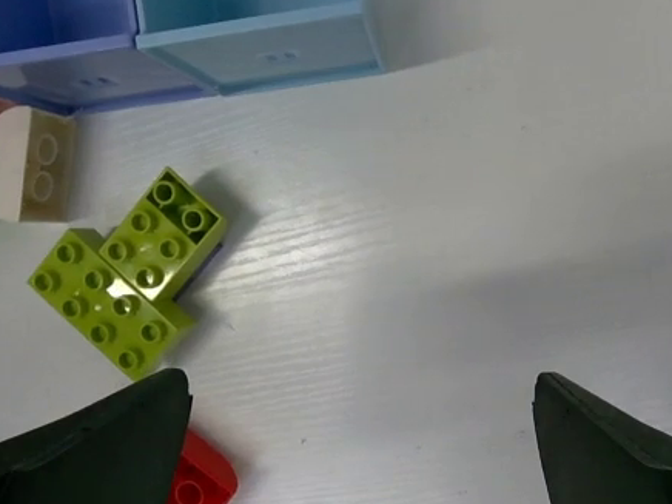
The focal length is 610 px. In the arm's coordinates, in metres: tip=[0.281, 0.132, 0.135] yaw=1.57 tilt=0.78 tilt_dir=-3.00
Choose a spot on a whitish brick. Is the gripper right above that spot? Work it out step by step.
Whitish brick: pixel (31, 167)
Going straight down, the gripper lands at: (408, 323)
Offset right in the picture: about -0.154 m
Offset up in the picture: about 0.067 m
Picture right, in the arm's axes = (cos(yaw), sin(yaw)) = (cos(1.57), sin(1.57)) = (0.001, 1.000)
Picture up, in the arm's axes = (-sin(yaw), cos(yaw)) = (-1.000, 0.001)
Move = offset right * picture right + offset up * picture up = -0.154 * (0.001, 1.000) + 0.067 * (-1.000, 0.001) = (-0.067, -0.154) m
New position = tip + move = (0.281, 0.132) + (-0.067, -0.154) = (0.214, -0.022) m
Distance to move = sqrt((-0.067)^2 + (-0.154)^2) = 0.168 m
Lined up (within 0.02 m)? 0.168 >= 0.02, so no
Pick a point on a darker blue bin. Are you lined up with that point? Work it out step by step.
Darker blue bin: pixel (22, 6)
Going straight down, the gripper lands at: (408, 323)
Offset right in the picture: about -0.160 m
Offset up in the picture: about 0.134 m
Picture right, in the arm's axes = (cos(yaw), sin(yaw)) = (cos(1.57), sin(1.57)) = (0.001, 1.000)
Picture up, in the arm's axes = (-sin(yaw), cos(yaw)) = (-1.000, 0.001)
Move = offset right * picture right + offset up * picture up = -0.160 * (0.001, 1.000) + 0.134 * (-1.000, 0.001) = (-0.134, -0.160) m
New position = tip + move = (0.281, 0.132) + (-0.134, -0.160) = (0.147, -0.028) m
Distance to move = sqrt((-0.134)^2 + (-0.160)^2) = 0.209 m
Lined up (within 0.02 m)? 0.209 >= 0.02, so no
